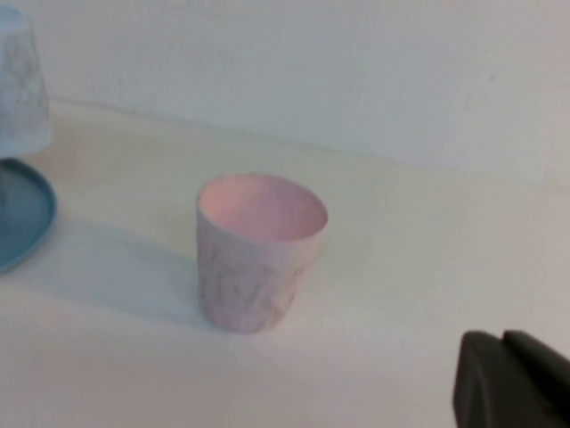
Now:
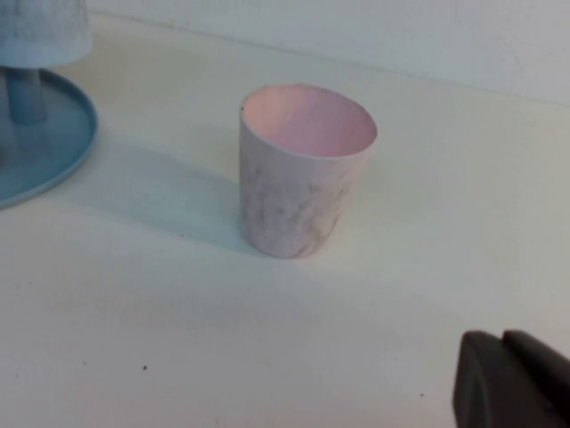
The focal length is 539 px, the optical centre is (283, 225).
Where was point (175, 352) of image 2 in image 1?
out of view
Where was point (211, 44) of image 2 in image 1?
[169, 123]
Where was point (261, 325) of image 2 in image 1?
[222, 405]
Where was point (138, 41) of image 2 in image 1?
[97, 123]
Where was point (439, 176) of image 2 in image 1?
[388, 246]
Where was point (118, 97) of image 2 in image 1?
[77, 179]
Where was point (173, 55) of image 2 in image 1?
[131, 136]
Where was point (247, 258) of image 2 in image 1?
[207, 336]
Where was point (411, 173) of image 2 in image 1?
[362, 243]
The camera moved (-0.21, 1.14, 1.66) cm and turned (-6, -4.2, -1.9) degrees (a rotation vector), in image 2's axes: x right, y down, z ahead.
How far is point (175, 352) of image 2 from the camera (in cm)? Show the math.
In image 1: out of view, so can't triangulate
Depth ≈ 26.2 cm
